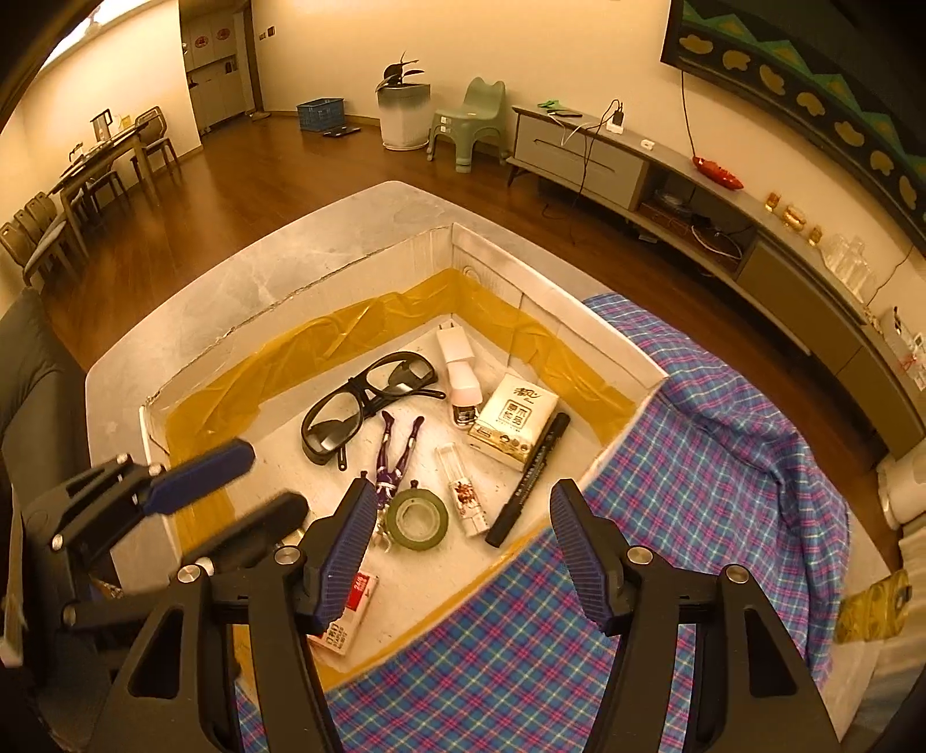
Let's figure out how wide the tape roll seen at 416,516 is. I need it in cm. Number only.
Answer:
4.8
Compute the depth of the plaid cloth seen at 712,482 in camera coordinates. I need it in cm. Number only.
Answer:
29.5
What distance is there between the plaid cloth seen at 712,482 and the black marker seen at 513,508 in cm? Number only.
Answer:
22.1
